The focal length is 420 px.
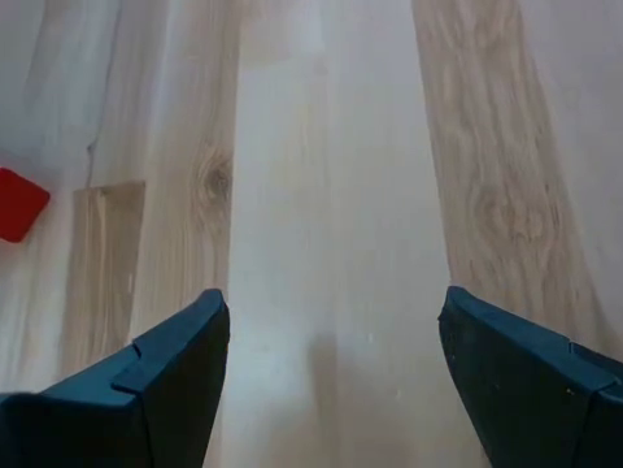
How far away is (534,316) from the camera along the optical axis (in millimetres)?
151

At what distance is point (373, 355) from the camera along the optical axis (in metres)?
0.155

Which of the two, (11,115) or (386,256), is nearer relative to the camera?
(386,256)

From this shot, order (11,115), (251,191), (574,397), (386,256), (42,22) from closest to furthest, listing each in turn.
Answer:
(574,397)
(386,256)
(251,191)
(11,115)
(42,22)

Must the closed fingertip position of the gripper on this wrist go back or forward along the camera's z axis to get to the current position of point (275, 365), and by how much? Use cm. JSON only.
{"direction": "forward", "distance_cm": 5.0}

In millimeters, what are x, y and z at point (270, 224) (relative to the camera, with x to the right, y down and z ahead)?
(-18, -4, 181)

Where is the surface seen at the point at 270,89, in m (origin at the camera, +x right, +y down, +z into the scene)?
(-0.020, -0.071, 0.205)

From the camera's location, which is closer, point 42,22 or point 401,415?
point 401,415

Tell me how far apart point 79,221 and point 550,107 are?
0.217 meters

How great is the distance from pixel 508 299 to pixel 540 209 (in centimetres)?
3.8

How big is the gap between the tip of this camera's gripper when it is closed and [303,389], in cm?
6.0

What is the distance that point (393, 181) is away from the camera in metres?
0.177

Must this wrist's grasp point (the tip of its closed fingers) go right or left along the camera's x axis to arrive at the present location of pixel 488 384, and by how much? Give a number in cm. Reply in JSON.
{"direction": "right", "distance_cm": 3.0}

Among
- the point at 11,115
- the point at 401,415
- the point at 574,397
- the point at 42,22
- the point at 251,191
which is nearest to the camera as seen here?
the point at 574,397

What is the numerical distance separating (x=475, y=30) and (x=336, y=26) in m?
0.065

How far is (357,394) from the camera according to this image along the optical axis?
0.498 ft

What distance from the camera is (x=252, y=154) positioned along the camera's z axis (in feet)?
0.637

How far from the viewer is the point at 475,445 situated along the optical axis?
0.140 metres

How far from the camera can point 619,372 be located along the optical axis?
0.065 metres

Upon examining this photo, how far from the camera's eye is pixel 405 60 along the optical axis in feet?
0.646

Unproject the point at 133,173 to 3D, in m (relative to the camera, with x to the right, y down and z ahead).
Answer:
(-0.088, -0.030, 0.203)

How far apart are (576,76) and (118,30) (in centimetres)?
23.7

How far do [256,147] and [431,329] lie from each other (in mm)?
110

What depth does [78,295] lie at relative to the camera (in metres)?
0.185

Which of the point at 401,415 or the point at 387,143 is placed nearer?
the point at 401,415

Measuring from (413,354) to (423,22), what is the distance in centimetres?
15.3

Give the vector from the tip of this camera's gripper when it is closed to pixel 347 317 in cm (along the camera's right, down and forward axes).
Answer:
(0.8, 1.2, 5.2)
